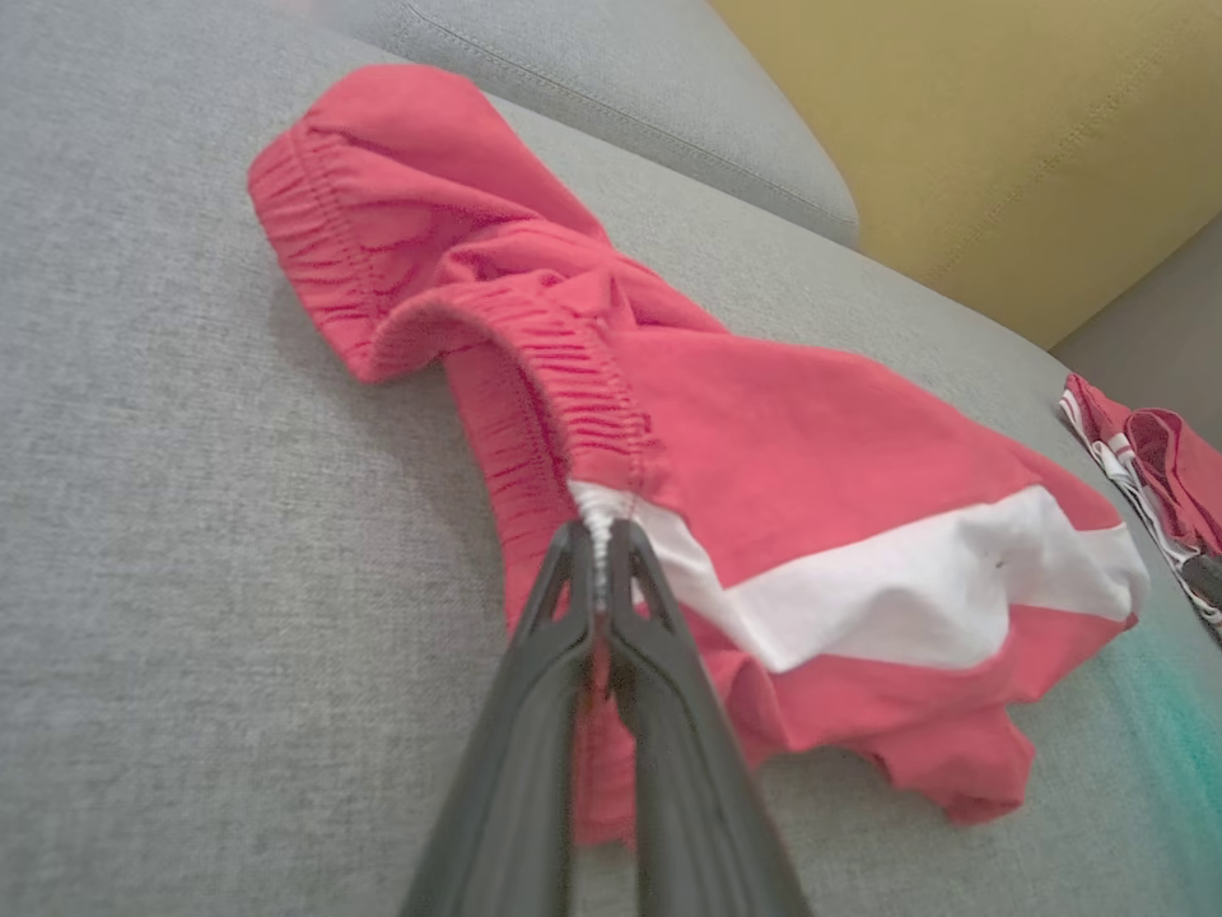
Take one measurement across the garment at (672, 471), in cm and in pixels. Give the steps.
Real size ≈ 22.6 cm
Opposite edges: (254, 200), (1026, 701)
Apparent size = √((1026 − 254)² + (701 − 200)²) = 920 px
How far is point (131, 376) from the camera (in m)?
0.125
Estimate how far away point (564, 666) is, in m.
0.073
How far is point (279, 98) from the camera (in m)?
0.210
